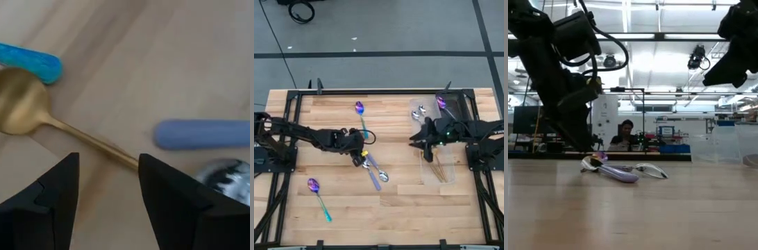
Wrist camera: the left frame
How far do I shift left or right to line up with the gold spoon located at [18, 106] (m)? Around 0.05 meters left.
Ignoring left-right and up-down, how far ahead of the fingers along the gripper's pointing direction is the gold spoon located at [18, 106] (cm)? That'd be 3 centimeters.
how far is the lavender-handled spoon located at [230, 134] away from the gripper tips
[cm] 8 centimeters away.
